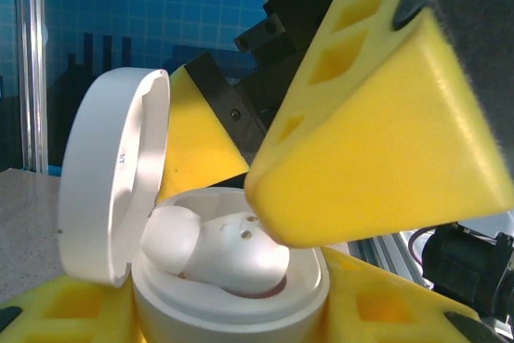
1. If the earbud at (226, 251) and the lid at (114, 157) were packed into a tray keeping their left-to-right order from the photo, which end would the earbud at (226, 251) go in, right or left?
right
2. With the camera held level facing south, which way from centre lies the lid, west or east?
east
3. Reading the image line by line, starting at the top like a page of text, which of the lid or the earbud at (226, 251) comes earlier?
the lid
